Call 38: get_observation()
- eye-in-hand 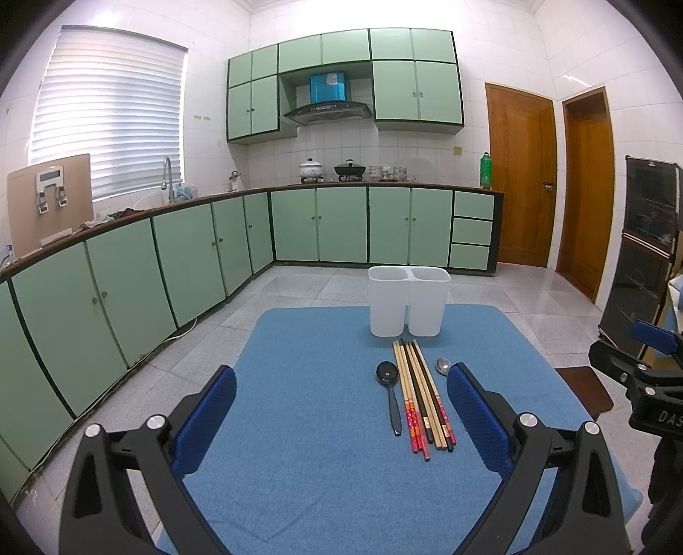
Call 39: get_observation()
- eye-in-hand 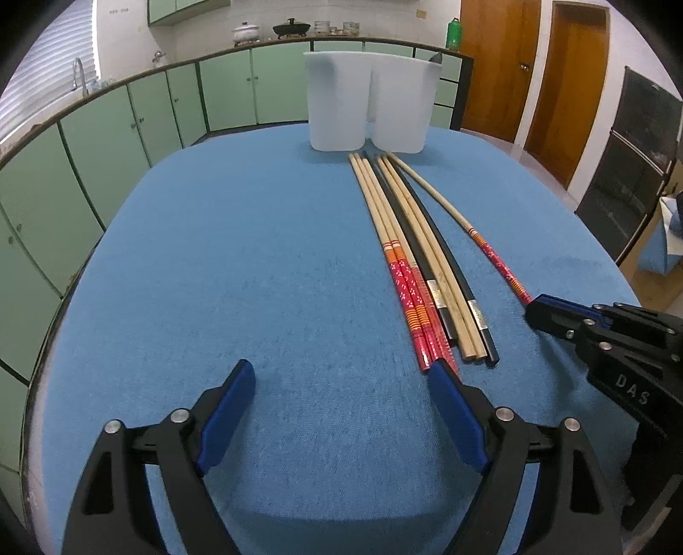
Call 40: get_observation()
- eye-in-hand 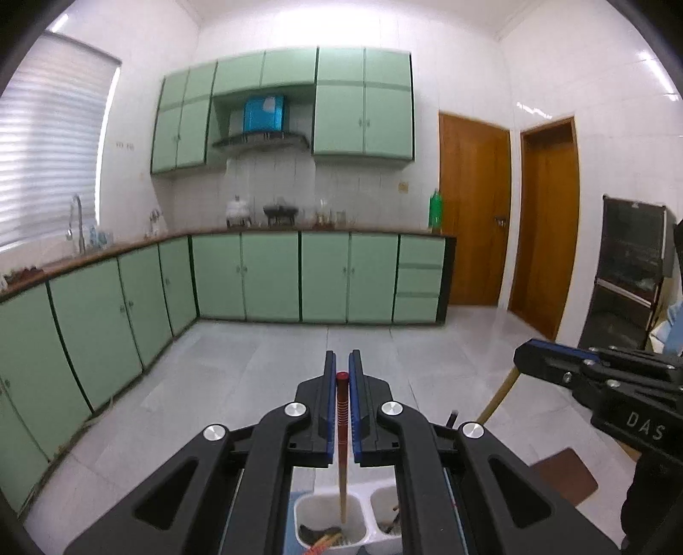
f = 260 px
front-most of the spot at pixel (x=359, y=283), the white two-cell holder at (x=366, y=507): The white two-cell holder at (x=366, y=507).
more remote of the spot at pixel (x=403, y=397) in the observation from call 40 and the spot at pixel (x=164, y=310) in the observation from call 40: The spot at pixel (x=164, y=310) in the observation from call 40.
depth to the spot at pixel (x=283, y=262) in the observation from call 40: 193 cm.
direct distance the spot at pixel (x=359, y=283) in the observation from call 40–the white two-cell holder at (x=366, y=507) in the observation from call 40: 180 cm.
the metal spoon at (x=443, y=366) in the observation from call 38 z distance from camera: 40 cm.
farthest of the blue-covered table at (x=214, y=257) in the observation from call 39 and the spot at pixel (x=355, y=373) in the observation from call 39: The blue-covered table at (x=214, y=257) in the observation from call 39.
